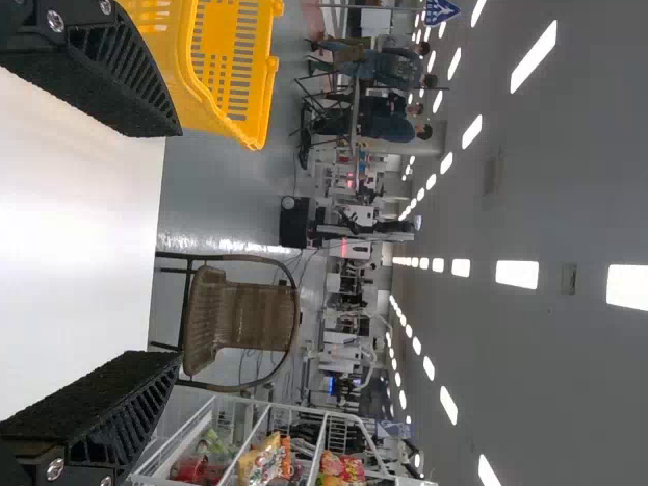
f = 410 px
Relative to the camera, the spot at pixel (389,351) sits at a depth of 8.8 m.
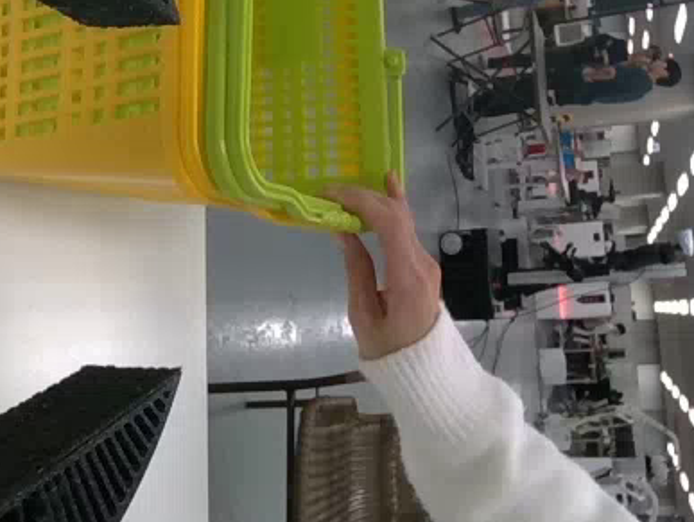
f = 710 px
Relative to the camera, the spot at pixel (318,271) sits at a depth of 2.7 m.
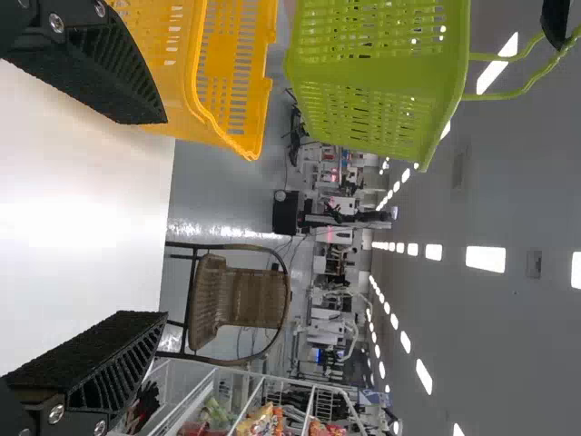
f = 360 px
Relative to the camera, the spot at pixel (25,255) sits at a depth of 0.4 m.
